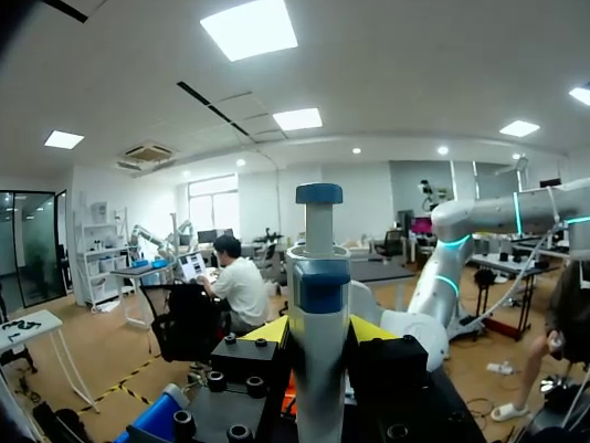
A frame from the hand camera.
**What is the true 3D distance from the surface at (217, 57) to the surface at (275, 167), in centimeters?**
It comes to 380.1 centimeters.

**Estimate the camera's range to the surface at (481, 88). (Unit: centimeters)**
It's roughly 169.9 centimeters from the lens.

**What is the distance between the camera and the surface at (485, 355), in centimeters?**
I'd estimate 125.9 centimeters.

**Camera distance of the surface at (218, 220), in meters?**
The depth is 5.745 meters.

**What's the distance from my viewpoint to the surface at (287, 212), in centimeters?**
Roughly 538.9 centimeters from the viewpoint.

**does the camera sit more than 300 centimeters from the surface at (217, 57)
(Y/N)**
N

